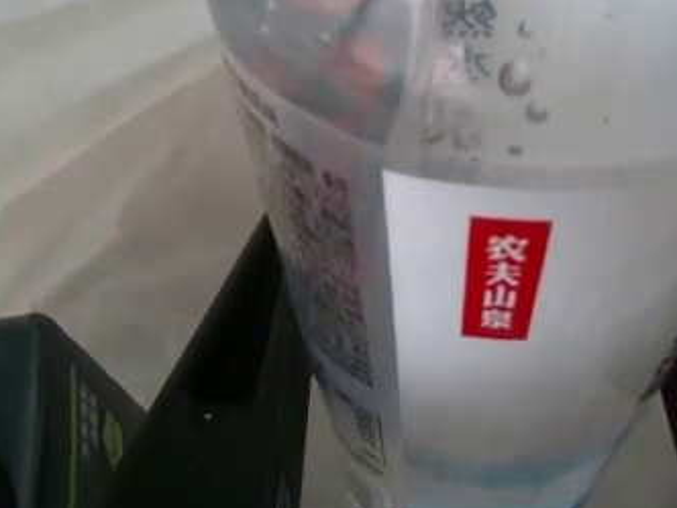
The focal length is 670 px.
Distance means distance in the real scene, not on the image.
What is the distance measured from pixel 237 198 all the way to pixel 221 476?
15.6 centimetres

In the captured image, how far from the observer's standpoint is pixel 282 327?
0.302 ft

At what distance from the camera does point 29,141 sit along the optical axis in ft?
0.628

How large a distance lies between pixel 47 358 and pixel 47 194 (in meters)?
0.135

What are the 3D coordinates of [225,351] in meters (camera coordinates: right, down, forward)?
(-0.014, 0.013, 0.089)

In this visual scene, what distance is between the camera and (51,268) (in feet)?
0.704

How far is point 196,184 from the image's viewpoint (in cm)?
22.6

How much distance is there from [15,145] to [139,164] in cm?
4.5

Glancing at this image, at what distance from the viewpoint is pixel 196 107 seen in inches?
9.33

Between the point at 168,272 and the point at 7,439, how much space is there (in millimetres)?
129

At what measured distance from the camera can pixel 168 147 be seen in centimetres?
23.2

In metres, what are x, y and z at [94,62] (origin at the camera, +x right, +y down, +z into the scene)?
(-0.064, -0.051, 0.183)

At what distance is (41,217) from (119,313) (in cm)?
3.9

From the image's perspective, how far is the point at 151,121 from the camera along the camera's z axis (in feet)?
0.756

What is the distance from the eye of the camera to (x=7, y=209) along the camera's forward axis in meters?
0.203

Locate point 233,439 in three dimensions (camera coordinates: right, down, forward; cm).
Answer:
(-1.1, 2.1, 7.7)

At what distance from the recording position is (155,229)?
0.221 m

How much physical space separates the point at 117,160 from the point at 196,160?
25mm
